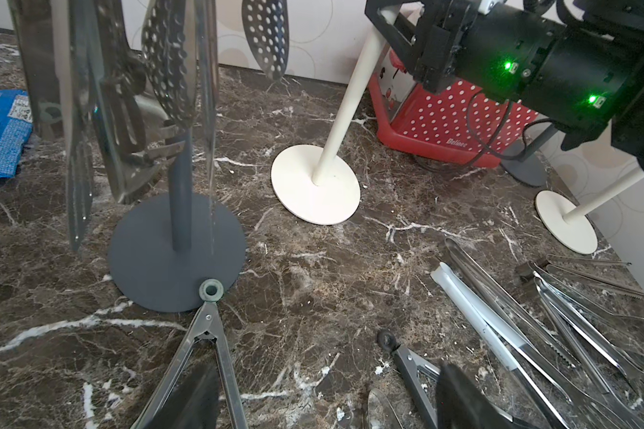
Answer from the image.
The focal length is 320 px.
What's the offset between my fingertips and the cream rack pole @ (354, 99), per axis of my own frame? Use cm. No need to be exact. Just the number. Positive means right and up and forward.
[3, 2, 31]
